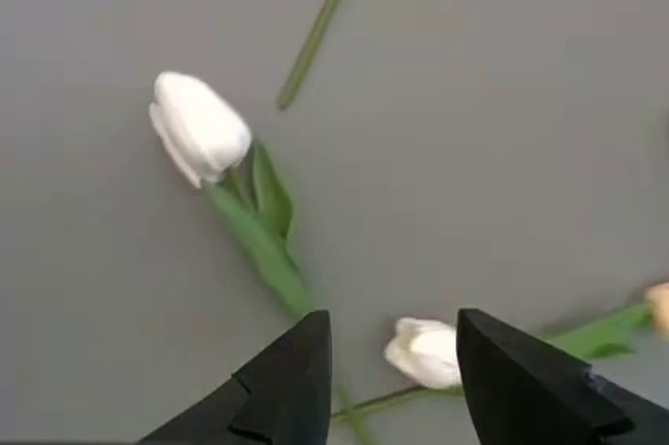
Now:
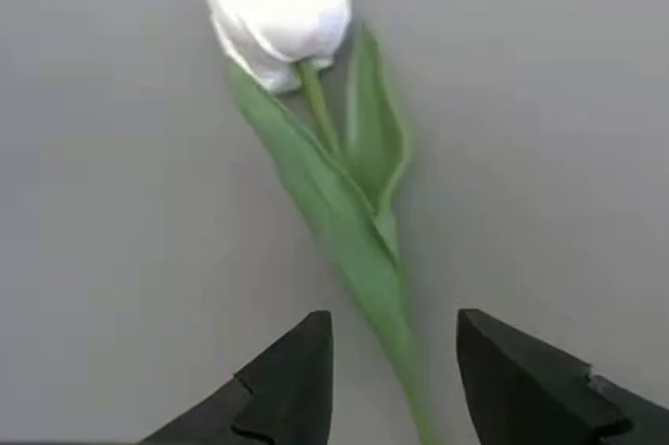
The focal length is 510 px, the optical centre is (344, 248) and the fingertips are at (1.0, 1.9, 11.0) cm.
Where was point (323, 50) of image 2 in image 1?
[239, 158]
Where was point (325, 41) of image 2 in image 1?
[240, 153]
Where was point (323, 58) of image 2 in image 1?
[237, 162]
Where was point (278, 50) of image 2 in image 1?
[218, 164]
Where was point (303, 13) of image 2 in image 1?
[229, 143]
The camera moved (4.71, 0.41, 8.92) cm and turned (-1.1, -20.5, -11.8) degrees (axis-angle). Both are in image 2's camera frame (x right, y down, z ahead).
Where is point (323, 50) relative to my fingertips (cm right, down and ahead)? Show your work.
Match in image 1: (239, 158)
Lens distortion: small
With the camera's turn undone = (239, 158) rotated by (1.1, 20.5, 11.8) degrees = (444, 147)
Parallax in x = 444 − 323 = 121 px
Pixels from centre = 444 − 344 = 100 px
Depth = (focal length × move right − pixels from centre × move ahead) ÷ parallax = (510 × 4.71 − 100 × 8.92) ÷ 121 = (2402.1 − 892) ÷ 121 = 1510.1 ÷ 121 = 12.5 cm
Right of the camera = (x − centre x) × depth ÷ focal length = (323 − 344) × 12.5 ÷ 510 = -0.5 cm
Down from the camera = (y − centre y) × depth ÷ focal length = (50 − 248) × 12.5 ÷ 510 = -4.9 cm
From the fingertips = (right, down, depth) − fingertips = (-0.5, -4.9, 12.5) − (1.0, 1.9, 11.0) = (-1.5, -6.8, 1.5) cm
Between the fingers? no
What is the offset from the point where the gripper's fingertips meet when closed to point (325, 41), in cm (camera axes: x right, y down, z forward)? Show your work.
Match in image 1: (240, 153)
Lens distortion: small
With the camera's turn undone = (240, 153) rotated by (1.1, 20.5, 11.8) degrees = (446, 143)
Parallax in x = 446 − 325 = 121 px
Pixels from centre = 446 − 344 = 102 px
Depth = (focal length × move right − pixels from centre × move ahead) ÷ parallax = (510 × 4.71 − 102 × 8.92) ÷ 121 = (2402.1 − 909.84) ÷ 121 = 1492.26 ÷ 121 = 12.3 cm
Right of the camera = (x − centre x) × depth ÷ focal length = (325 − 344) × 12.3 ÷ 510 = -0.5 cm
Down from the camera = (y − centre y) × depth ÷ focal length = (41 − 248) × 12.3 ÷ 510 = -5.0 cm
From the fingertips = (right, down, depth) − fingertips = (-0.5, -5.0, 12.3) − (1.0, 1.9, 11.0) = (-1.5, -6.9, 1.3) cm
Between the fingers? no
